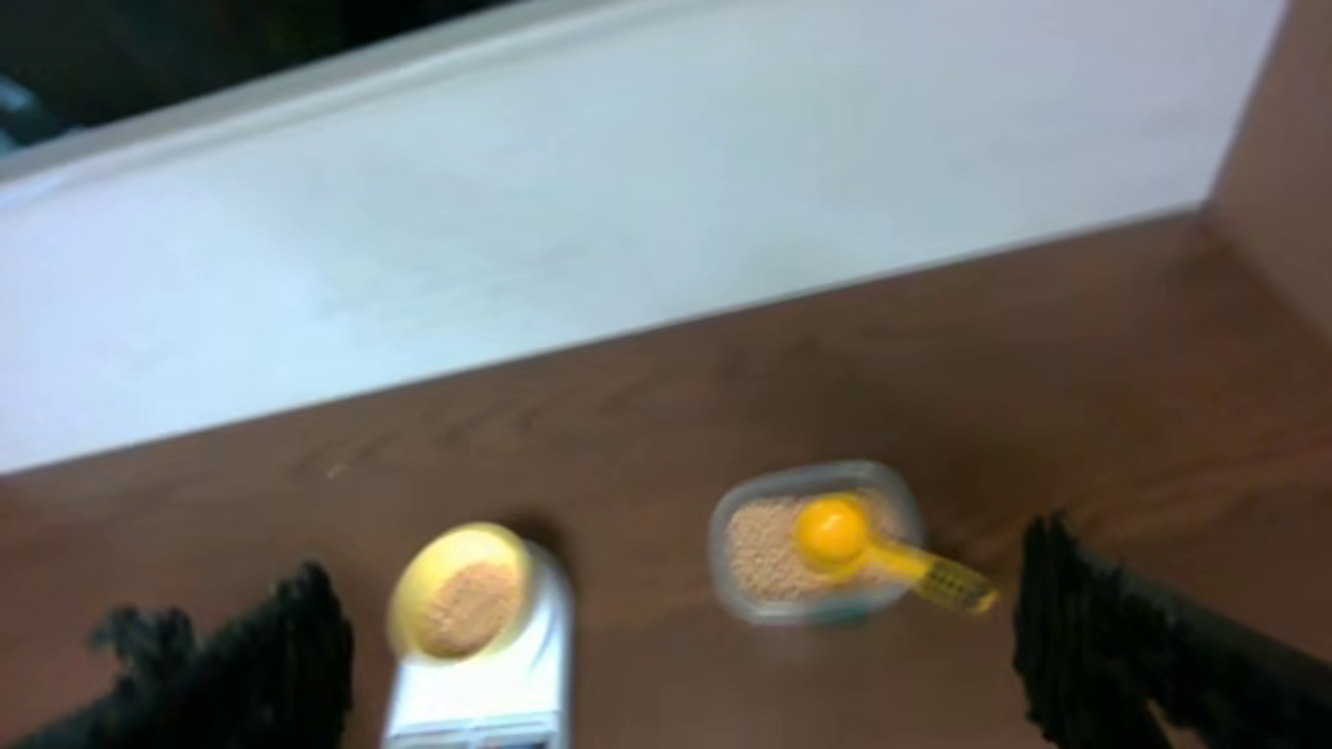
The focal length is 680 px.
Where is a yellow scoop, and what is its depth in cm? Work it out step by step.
Location: (839, 544)
Edge pixels: (802, 510), (952, 607)
Size in the image = sqrt((952 - 802)**2 + (607 - 510)**2) = 179 px
True size ~ 14.6 cm
Depth = focal length * true size / size in the image = 680 * 14.6 / 179 = 55.5 cm
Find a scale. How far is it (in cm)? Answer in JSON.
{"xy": [488, 704], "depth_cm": 56.8}
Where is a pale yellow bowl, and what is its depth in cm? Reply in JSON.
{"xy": [483, 541], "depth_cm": 60.5}
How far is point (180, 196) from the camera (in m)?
0.634
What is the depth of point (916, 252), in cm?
76.1
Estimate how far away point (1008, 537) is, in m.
0.573
